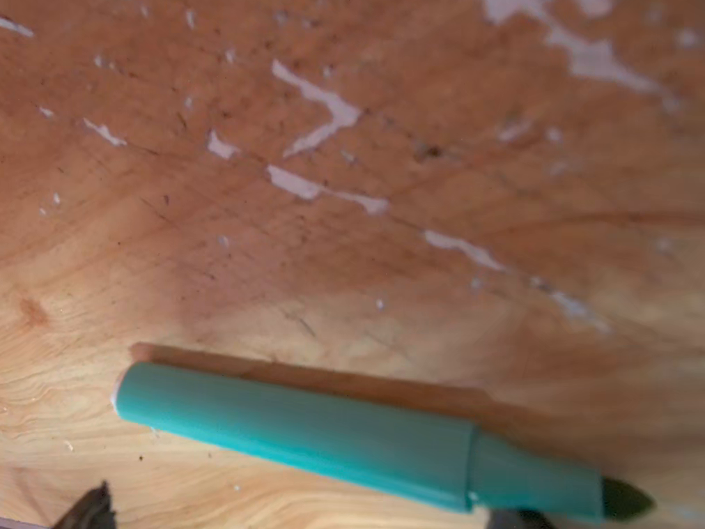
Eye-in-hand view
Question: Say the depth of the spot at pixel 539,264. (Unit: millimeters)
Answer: 75

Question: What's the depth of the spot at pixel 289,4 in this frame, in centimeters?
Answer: 6.9

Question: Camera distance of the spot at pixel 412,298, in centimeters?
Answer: 8.7

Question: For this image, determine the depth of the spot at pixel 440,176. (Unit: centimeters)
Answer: 7.4

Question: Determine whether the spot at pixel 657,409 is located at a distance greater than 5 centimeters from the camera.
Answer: Yes

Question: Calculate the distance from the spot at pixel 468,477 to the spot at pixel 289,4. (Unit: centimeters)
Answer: 8.0

